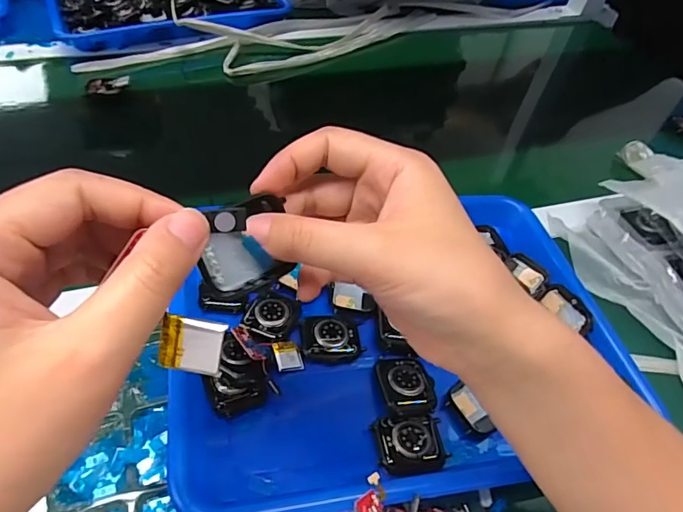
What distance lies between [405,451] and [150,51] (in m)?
0.61

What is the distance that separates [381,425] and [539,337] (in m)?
0.15

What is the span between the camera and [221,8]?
2.223 ft

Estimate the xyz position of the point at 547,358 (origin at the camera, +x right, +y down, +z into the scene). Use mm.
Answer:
(82, 41, 199)

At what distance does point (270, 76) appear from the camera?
64.3 centimetres

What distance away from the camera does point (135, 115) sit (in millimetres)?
1044

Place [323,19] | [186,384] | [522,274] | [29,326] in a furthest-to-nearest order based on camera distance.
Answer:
[323,19], [522,274], [186,384], [29,326]

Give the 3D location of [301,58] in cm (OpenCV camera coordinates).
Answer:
(-5.4, -26.7, 65.4)

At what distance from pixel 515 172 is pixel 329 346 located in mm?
813

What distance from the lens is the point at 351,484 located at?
0.954ft

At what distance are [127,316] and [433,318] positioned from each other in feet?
0.36

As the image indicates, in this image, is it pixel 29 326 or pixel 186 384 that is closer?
pixel 29 326

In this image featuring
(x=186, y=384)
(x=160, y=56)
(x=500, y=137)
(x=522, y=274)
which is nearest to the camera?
(x=186, y=384)

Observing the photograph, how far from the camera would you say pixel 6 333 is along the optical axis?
0.12m

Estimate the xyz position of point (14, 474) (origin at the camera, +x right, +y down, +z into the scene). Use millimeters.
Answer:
(-83, 56, 119)

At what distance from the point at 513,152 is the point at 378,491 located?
2.808 feet

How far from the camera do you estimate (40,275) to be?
13.7 cm

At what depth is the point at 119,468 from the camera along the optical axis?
0.982 ft

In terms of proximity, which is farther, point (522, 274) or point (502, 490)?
point (522, 274)

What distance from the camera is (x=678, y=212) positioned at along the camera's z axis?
0.41 meters

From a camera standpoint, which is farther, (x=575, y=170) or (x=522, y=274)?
(x=575, y=170)

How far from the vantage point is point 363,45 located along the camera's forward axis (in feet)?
2.26

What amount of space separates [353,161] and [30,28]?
713 millimetres
